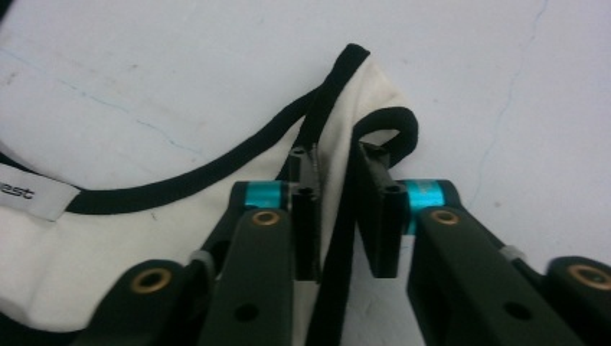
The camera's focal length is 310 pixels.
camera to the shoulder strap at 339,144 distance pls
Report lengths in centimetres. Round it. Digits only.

10

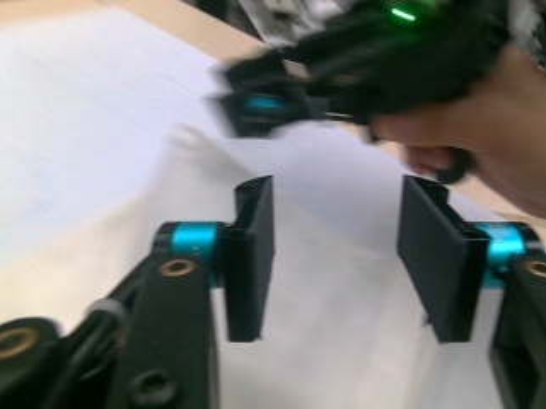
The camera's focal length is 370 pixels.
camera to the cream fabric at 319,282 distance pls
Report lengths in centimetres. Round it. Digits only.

21

